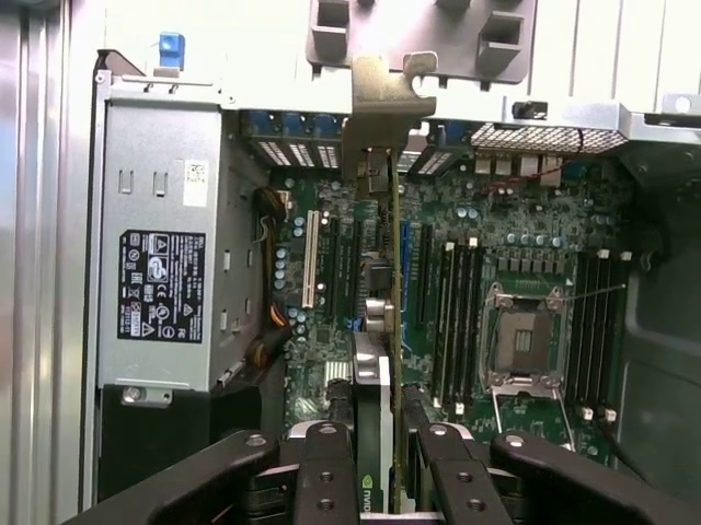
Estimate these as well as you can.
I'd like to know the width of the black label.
48 millimeters
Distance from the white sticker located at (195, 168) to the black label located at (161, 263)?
58 millimeters
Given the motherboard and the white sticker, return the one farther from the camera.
the motherboard
